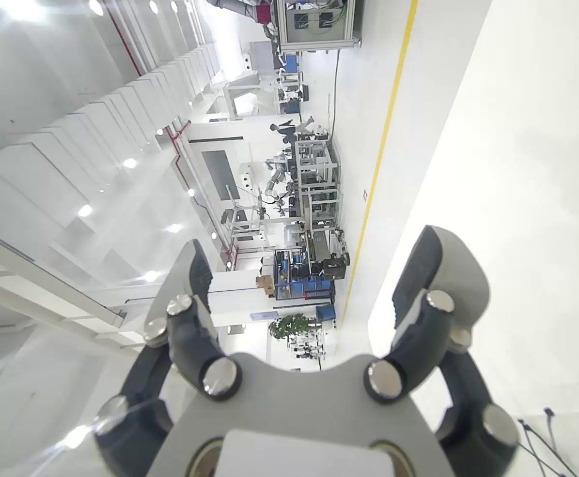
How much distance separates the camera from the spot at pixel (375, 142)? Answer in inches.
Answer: Looks like 88.7 inches.
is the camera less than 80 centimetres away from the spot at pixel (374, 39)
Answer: no
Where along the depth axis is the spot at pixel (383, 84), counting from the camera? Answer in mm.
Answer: Depth: 1900 millimetres.
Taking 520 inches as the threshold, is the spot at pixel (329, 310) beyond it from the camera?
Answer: no
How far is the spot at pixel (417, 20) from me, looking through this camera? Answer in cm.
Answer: It's about 128.5 centimetres away.
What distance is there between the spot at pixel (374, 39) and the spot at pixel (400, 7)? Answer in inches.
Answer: Just about 21.7 inches.
